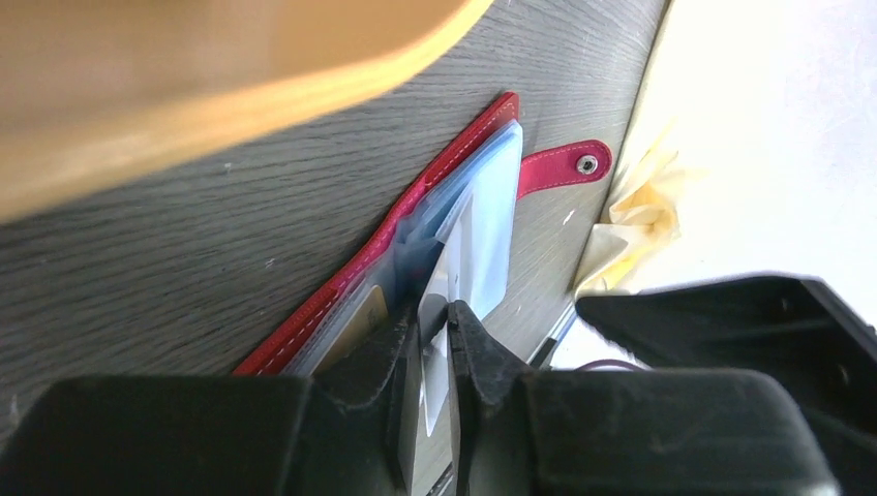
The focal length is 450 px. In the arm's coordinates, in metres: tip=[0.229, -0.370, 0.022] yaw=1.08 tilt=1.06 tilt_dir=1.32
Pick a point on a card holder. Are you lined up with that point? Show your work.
Card holder: at (574, 164)
Spot straight below the gripper: (408, 294)
Offset right in the image ~ 0.098 m
Offset up in the image ~ 0.012 m
Image right, in the arm's axes = (cos(yaw), sin(yaw)) = (cos(1.08), sin(1.08)) = (0.471, 0.882)
Image up, in the arm's axes = (-sin(yaw), cos(yaw)) = (-0.882, 0.471)
Move = offset right * image right + offset up * image up = 0.098 * (0.471, 0.882) + 0.012 * (-0.882, 0.471) = (0.036, 0.092) m
Goal = tip + move = (0.229, -0.370) + (0.036, 0.092) = (0.265, -0.278) m
Length of the move = sqrt(0.036**2 + 0.092**2) = 0.099 m
Lined up (within 0.02 m)? 0.099 >= 0.02, so no
